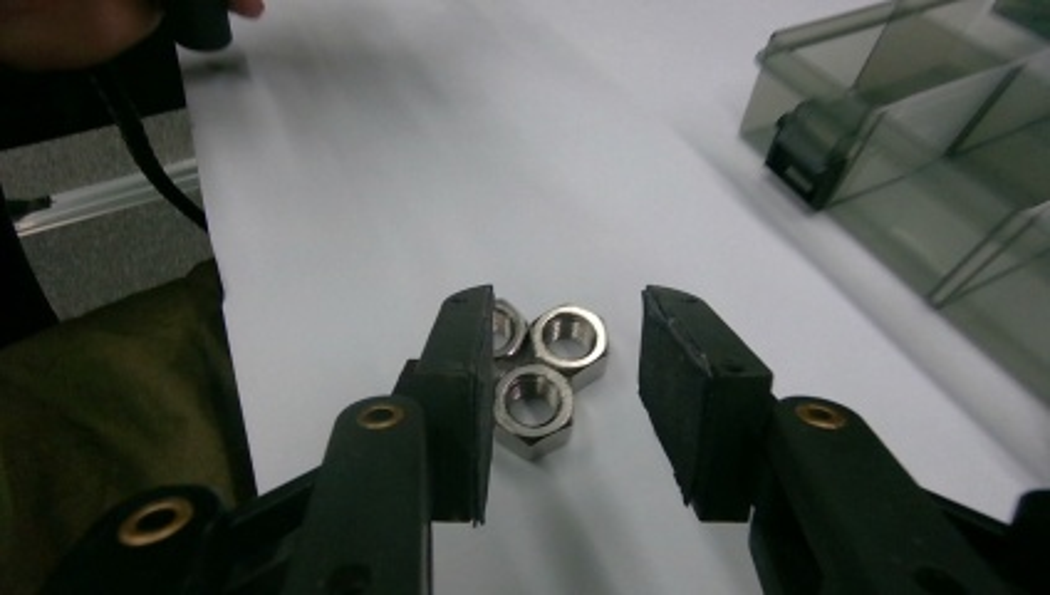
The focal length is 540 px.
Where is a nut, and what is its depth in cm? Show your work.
Pixel: (533, 385)
Opposite edges: (533, 365), (533, 457)
Size in pixels = 457 − 365 = 92 px
Physical size ≈ 2.3 cm
Distance from the camera = focal length × physical size / size in pixels = 540 × 2.3 / 92 = 13.5 cm
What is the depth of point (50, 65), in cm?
21.3
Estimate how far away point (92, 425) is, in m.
0.203
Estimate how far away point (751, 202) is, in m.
0.199
